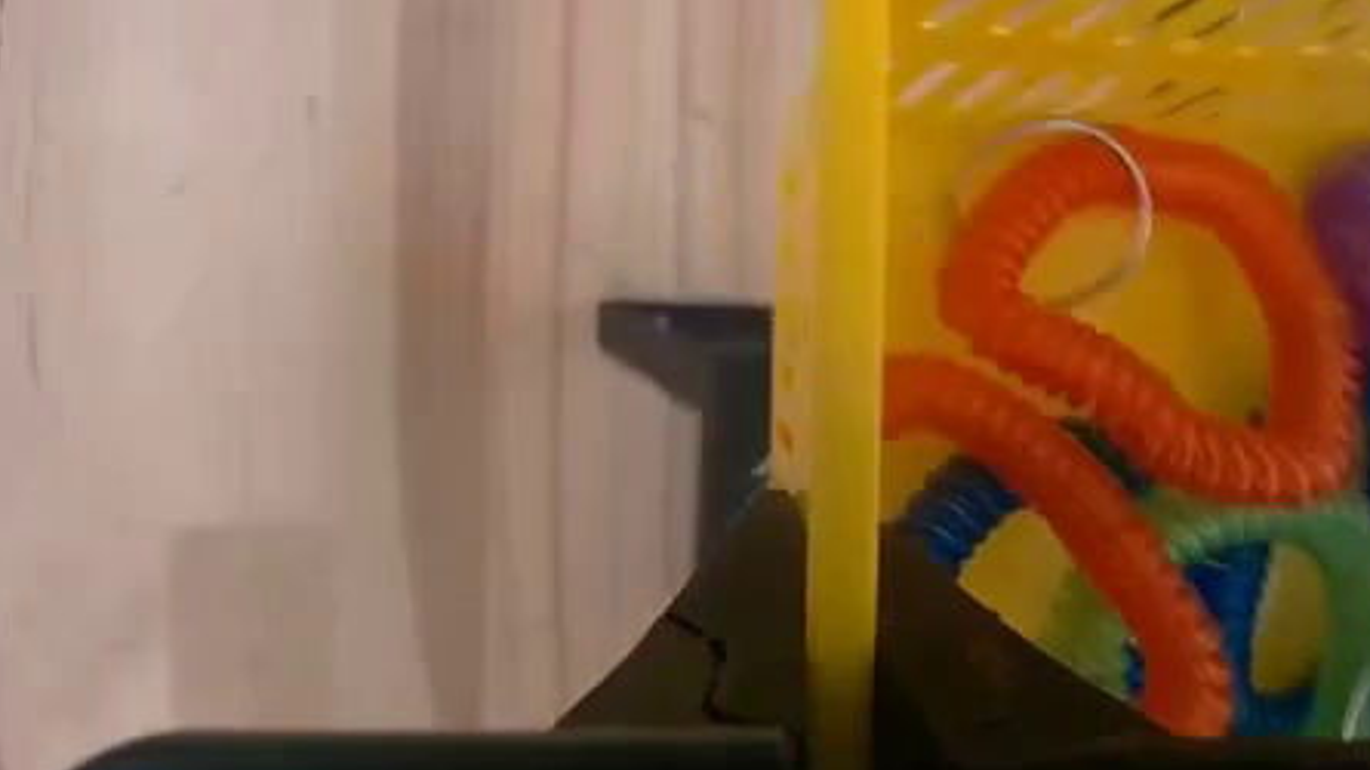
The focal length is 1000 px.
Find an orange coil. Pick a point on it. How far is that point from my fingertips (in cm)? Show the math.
Where the fingertips would meet: pixel (815, 529), depth ~ 10.9 cm
Orange coil: pixel (943, 401), depth ~ 12.3 cm
Ahead = object depth - fingertip depth = 12.3 - 10.9 = 1.4 cm
Right of the fingertips ~ 1.7 cm
Down from the fingertips ~ -1.3 cm
Straight-line distance = sqrt(ahead**2 + right**2 + down**2) = sqrt(1.4**2 + 1.7**2 + (-1.3)**2) = 2.6 cm
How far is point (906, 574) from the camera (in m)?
0.082
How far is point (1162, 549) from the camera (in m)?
0.123
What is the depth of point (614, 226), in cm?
32.3
